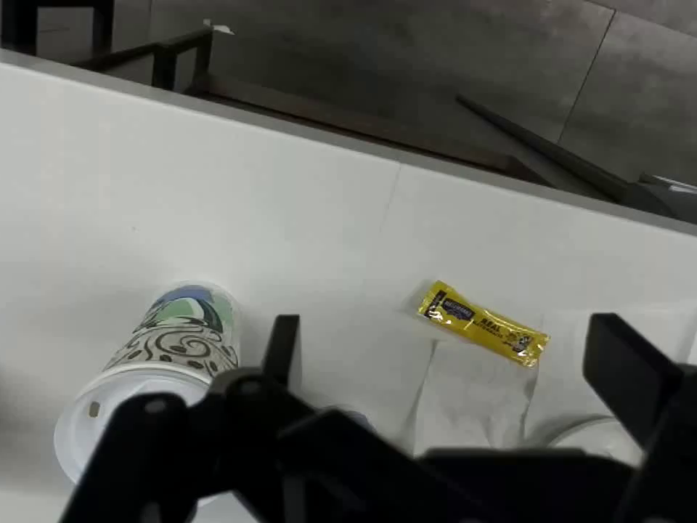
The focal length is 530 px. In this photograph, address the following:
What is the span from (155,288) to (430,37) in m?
1.053

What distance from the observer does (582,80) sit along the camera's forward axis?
1.268 metres

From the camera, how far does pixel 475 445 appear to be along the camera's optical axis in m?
0.445

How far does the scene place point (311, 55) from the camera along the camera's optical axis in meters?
1.214

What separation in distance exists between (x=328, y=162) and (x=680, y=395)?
0.826ft

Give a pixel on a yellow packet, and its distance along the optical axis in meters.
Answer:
[484,325], 0.387 meters

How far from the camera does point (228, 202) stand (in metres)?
0.339

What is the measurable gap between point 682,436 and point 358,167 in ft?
0.868

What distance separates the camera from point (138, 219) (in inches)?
13.41

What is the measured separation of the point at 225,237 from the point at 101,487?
272mm

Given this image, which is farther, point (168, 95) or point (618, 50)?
point (618, 50)

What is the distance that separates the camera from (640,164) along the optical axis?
1353 millimetres

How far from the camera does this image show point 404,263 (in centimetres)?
36.7

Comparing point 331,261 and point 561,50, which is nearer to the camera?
point 331,261

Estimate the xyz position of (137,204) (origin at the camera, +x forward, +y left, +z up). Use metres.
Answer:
(0.336, 0.133, 0.036)

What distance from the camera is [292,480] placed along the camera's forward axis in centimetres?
9.5

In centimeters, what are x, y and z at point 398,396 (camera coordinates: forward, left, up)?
(41.7, -3.9, -10.6)

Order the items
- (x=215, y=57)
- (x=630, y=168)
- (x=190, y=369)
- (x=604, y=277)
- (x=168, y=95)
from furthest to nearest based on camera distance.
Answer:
(x=630, y=168)
(x=215, y=57)
(x=604, y=277)
(x=168, y=95)
(x=190, y=369)
